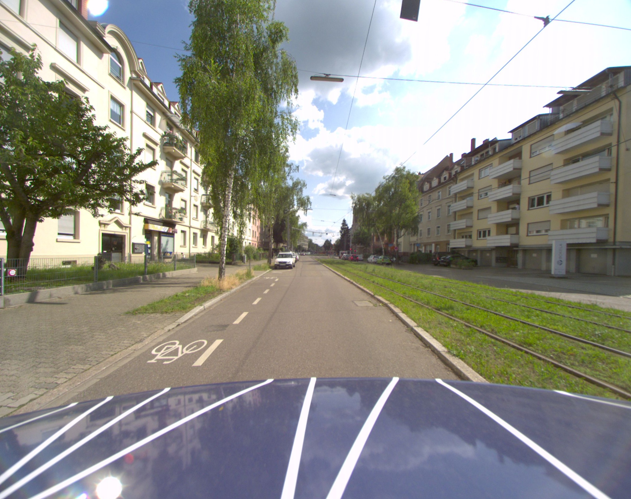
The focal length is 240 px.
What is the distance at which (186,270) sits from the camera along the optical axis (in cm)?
1420

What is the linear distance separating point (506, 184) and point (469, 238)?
26.3 ft

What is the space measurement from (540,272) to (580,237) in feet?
13.9

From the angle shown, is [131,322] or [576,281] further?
[576,281]

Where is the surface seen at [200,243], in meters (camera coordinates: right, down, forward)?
(-14.09, -0.65, 29.77)

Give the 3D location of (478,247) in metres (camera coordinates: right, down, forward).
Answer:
(22.72, -0.25, 34.18)

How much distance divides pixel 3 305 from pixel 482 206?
4174 cm

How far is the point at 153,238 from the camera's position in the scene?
2056 cm

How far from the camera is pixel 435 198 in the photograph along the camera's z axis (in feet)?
150

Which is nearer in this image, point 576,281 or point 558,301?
point 558,301

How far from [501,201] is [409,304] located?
31.9 meters

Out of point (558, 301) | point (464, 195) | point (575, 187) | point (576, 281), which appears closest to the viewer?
point (558, 301)

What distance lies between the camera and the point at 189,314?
247 inches

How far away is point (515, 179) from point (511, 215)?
5758mm

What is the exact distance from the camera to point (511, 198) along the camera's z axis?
29.3 m

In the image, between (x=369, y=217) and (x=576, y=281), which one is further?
(x=369, y=217)

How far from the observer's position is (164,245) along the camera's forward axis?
2178 cm

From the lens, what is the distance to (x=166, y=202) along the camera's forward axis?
22298 mm

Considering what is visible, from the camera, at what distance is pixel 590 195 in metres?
20.0

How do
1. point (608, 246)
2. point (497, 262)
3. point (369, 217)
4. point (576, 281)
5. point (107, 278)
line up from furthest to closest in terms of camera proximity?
point (369, 217), point (497, 262), point (608, 246), point (576, 281), point (107, 278)

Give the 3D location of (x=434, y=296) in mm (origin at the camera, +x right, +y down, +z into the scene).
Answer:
(4635, 1841, 9437)

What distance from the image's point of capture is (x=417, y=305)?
7.64 m

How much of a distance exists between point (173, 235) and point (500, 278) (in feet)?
92.8
